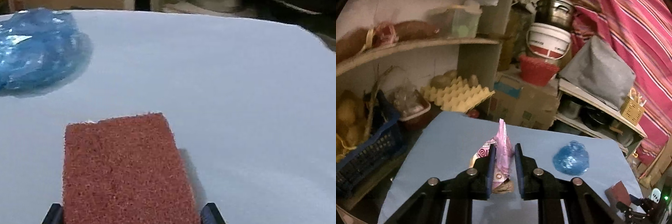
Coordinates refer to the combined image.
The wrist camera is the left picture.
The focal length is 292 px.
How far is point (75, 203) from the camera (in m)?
0.108
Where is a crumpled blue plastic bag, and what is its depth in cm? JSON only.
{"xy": [25, 58], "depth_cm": 21.4}
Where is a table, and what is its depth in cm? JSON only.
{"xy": [248, 84], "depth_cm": 23.0}
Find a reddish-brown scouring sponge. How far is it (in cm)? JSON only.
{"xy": [128, 187], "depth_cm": 11.2}
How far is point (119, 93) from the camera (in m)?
0.227
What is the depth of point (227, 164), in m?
0.177
